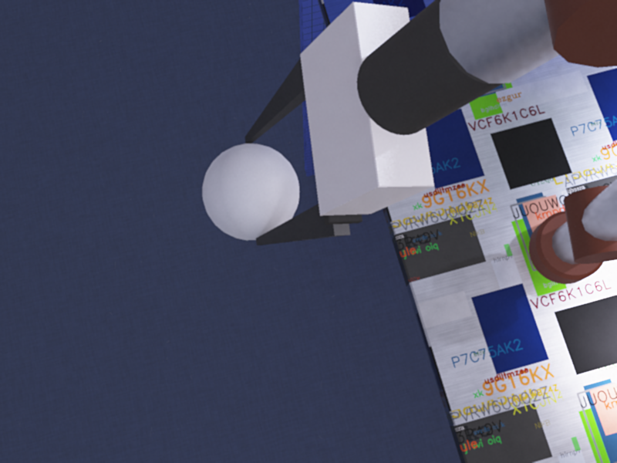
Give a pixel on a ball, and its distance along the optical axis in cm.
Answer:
(250, 190), 48.0 cm

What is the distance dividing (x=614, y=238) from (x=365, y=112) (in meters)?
0.424

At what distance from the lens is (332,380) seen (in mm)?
1605

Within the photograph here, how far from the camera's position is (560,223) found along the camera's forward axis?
0.795m

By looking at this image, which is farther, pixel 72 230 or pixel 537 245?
pixel 72 230

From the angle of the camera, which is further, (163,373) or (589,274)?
(163,373)

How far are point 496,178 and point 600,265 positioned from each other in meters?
0.148

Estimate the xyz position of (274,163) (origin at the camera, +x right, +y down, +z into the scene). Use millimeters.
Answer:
(-23, -45, 491)

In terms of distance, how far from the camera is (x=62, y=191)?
5.621 ft

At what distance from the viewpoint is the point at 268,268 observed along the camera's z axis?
5.466 feet

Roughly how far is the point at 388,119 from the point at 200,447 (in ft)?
4.496

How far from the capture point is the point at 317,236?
0.413 m

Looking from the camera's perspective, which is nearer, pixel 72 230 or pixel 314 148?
pixel 314 148

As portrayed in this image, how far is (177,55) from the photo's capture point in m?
1.797

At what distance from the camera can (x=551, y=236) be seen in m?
0.791

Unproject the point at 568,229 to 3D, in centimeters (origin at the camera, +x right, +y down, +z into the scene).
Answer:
(25.4, -0.2, 72.3)

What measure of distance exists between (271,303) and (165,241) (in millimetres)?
281

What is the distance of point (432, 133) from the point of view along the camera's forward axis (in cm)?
85.8
